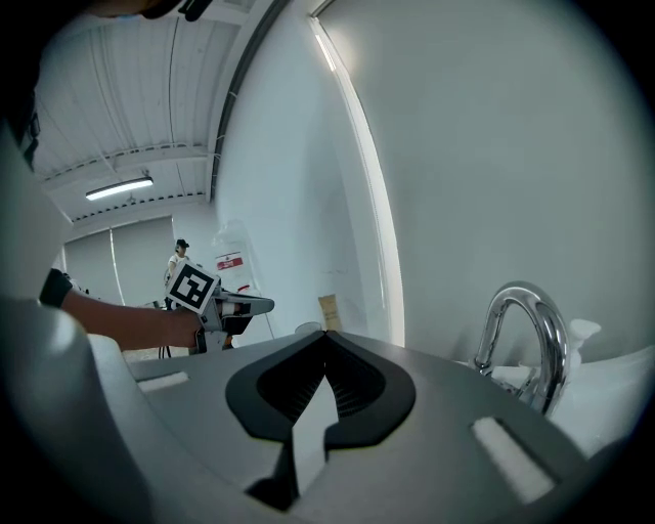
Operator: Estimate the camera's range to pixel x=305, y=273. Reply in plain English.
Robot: I'd estimate 552 mm.
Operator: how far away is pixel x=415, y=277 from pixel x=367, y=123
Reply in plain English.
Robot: They're about 506 mm apart.
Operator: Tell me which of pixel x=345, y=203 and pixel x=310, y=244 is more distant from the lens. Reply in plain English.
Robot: Pixel x=310, y=244 is more distant.
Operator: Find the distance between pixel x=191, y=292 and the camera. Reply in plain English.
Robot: 180 mm or so.
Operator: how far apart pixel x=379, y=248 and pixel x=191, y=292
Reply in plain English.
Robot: About 417 mm.
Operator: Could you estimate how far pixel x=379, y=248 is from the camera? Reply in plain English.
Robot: 412 mm or so.
